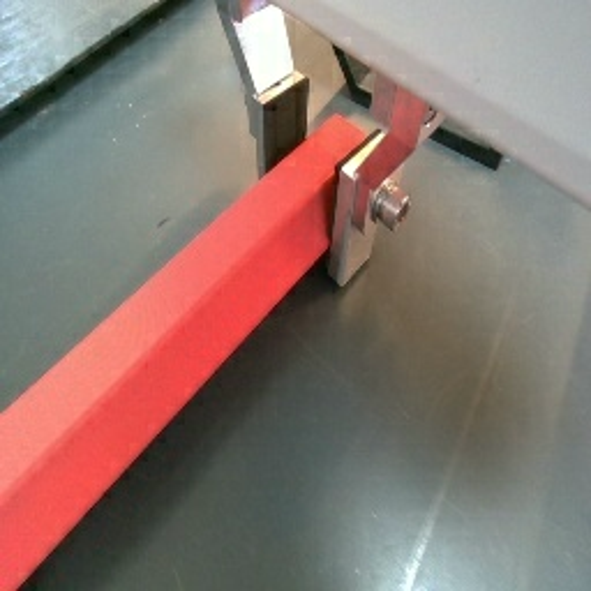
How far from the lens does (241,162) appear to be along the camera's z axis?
179 millimetres

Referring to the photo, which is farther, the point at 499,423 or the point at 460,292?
the point at 460,292

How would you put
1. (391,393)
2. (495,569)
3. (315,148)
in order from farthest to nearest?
1. (315,148)
2. (391,393)
3. (495,569)

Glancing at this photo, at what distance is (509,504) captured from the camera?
0.346 ft

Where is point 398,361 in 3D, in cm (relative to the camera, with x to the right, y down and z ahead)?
(3.9, 1.7, 12.8)

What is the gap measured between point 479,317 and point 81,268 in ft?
0.528

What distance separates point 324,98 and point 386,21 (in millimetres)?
141

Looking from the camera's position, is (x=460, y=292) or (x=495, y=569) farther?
(x=460, y=292)

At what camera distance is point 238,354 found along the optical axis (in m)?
0.132

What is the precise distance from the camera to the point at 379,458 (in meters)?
0.113

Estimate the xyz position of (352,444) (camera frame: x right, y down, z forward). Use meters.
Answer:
(0.020, 0.035, 0.115)

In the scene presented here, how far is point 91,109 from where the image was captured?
20.6cm

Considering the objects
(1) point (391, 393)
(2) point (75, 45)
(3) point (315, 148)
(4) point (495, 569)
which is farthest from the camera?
(2) point (75, 45)

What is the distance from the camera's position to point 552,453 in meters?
0.112

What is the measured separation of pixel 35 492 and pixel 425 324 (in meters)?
0.127

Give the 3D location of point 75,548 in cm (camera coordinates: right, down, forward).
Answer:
(-6.3, 5.5, 10.5)

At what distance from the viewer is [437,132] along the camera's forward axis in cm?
17.8

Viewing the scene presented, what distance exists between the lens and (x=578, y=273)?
5.57 inches

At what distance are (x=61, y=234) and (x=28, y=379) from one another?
0.182ft

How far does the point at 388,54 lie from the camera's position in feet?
0.228

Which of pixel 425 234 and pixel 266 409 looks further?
pixel 425 234

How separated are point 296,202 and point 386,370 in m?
0.055
